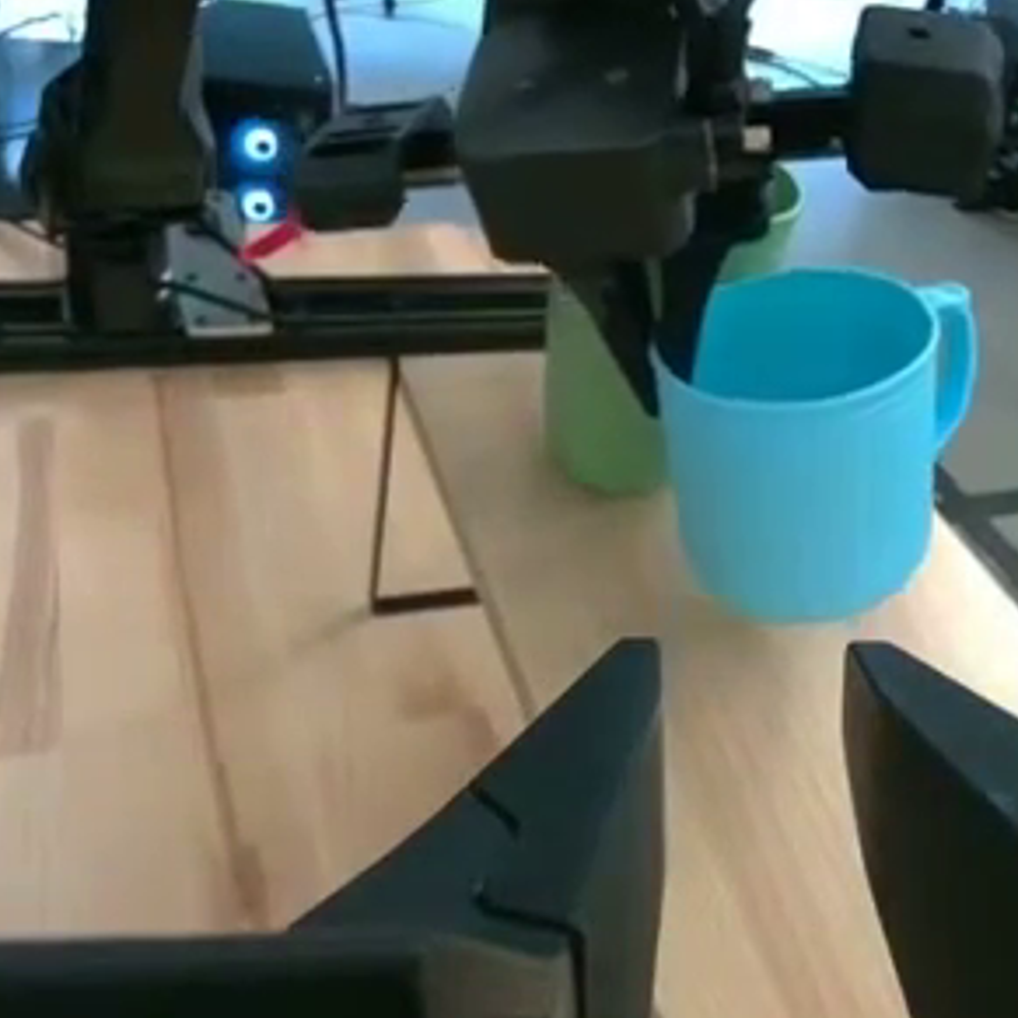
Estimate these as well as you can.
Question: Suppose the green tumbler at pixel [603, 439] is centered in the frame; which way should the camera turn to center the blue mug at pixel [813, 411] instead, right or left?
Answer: Right

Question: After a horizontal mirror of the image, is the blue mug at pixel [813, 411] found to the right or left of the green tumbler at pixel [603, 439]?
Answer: Left

